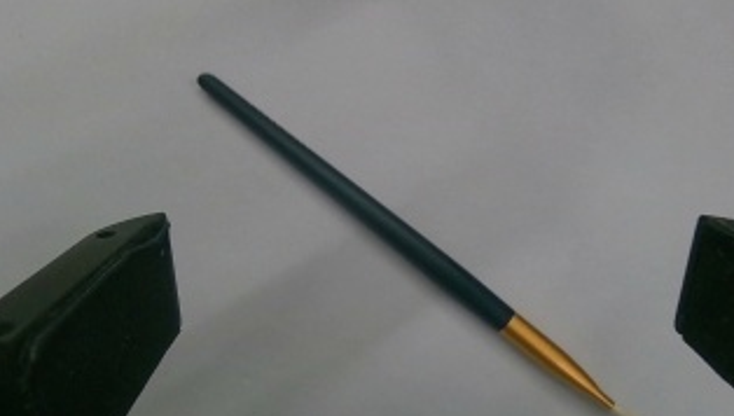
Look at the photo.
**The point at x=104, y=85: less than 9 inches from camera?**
yes

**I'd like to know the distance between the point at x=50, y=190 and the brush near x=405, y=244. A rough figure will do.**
4 inches

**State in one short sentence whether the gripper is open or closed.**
The gripper is open.

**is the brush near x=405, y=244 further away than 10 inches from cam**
no

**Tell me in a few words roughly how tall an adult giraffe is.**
About 4 to 6 metres.

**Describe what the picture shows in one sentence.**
A thin brush with a dark green handle and a gold-coloured metal section lies diagonally on a plain pale surface, with two black gripper fingers at the left and right edges.

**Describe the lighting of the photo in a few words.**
Dim and soft, with faint shadows.

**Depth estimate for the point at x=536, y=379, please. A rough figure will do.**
5 inches

